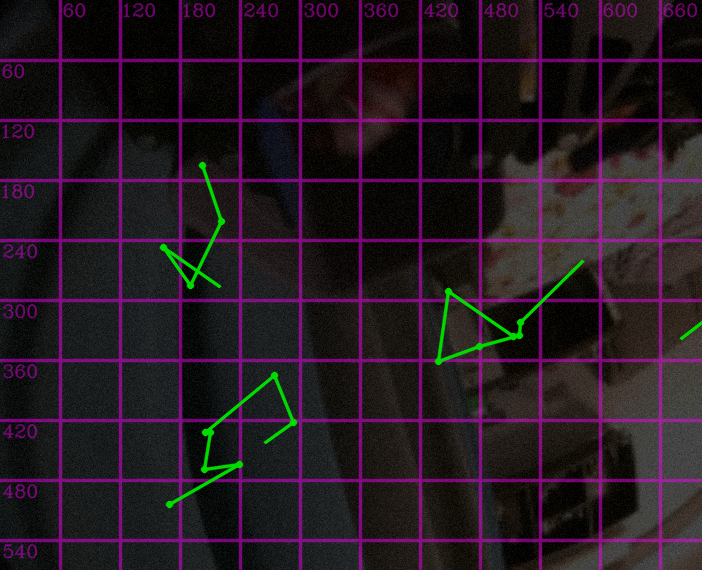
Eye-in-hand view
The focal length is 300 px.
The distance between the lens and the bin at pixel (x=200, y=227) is 20.1 cm.
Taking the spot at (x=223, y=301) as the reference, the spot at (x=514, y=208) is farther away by 10.8 cm.
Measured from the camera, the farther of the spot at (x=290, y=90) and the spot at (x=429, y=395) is the spot at (x=429, y=395).
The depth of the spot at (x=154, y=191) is 14.8 cm.
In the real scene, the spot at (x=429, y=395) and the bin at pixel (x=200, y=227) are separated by 36.1 cm, point to point.
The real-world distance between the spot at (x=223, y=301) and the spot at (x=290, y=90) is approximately 15.4 cm.
